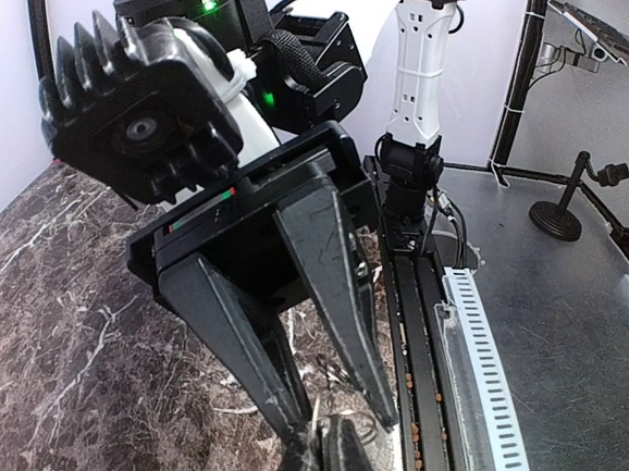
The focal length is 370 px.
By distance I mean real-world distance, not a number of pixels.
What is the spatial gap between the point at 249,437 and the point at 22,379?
27.0 cm

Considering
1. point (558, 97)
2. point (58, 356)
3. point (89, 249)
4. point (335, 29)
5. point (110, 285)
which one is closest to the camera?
point (335, 29)

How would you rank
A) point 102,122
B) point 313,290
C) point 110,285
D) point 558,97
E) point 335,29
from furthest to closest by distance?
point 558,97, point 110,285, point 335,29, point 313,290, point 102,122

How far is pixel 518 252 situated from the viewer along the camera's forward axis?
0.53 metres

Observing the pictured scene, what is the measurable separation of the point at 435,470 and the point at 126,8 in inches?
15.55

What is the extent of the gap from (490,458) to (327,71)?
35.5cm

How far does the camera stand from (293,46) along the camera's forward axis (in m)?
0.19

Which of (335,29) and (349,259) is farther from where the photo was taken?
(335,29)

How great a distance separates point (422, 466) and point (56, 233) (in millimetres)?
607

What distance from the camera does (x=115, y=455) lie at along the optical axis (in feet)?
0.88

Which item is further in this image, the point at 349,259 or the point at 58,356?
the point at 58,356

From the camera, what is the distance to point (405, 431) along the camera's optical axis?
0.31 metres

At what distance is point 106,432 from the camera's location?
284 mm

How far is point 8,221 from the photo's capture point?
527 millimetres

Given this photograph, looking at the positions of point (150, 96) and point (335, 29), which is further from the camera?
point (335, 29)

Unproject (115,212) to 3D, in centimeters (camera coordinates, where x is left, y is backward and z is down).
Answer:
(33.2, -56.3, -3.8)

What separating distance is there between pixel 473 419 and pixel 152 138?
0.37m

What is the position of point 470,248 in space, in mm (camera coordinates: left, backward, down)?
(-237, -534, 20)

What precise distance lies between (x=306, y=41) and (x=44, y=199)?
0.64 m

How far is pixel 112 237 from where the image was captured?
514mm

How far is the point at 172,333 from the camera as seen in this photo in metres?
0.39

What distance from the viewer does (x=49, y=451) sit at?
0.831ft

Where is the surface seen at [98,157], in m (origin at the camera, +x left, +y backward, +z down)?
(0.048, -0.072, -0.017)
